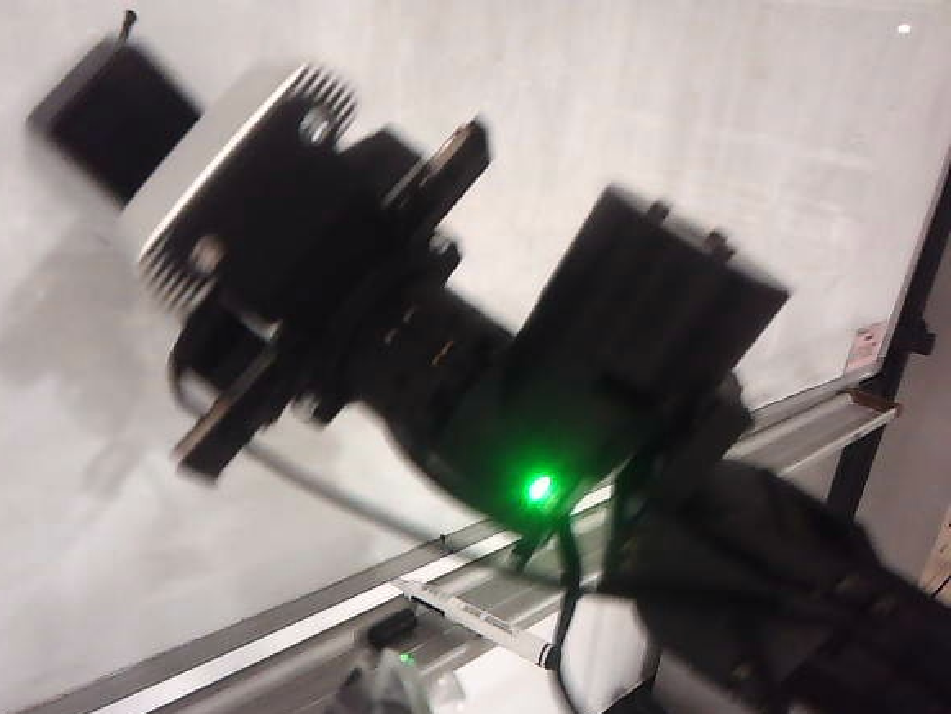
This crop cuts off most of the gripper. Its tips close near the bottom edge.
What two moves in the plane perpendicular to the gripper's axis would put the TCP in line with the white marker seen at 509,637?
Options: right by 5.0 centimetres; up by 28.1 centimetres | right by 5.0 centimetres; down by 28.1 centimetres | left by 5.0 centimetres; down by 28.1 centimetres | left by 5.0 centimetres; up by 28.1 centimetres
right by 5.0 centimetres; down by 28.1 centimetres
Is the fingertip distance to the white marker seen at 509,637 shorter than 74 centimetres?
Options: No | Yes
Yes
